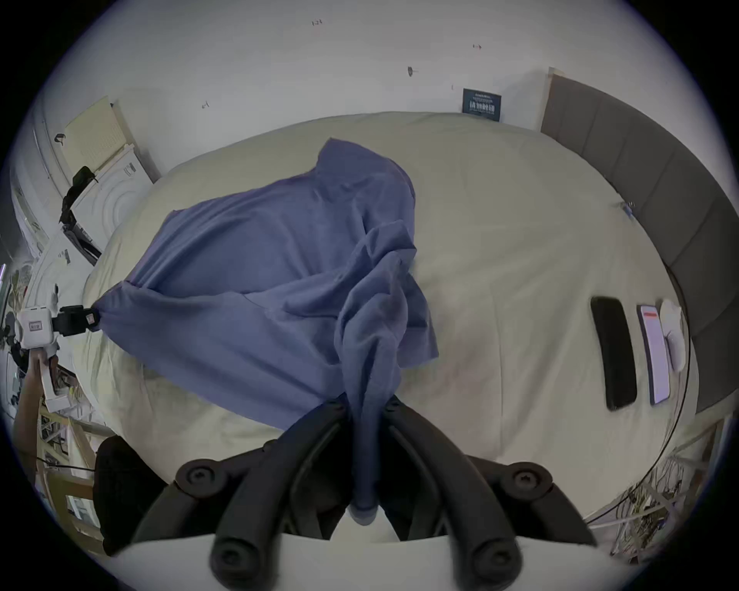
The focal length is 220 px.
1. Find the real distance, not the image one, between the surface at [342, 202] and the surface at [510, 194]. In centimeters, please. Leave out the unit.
27.5
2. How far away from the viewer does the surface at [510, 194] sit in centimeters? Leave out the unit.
29.2
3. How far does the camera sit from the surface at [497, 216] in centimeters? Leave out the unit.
26.7
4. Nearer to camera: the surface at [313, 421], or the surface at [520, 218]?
surface at [313, 421]
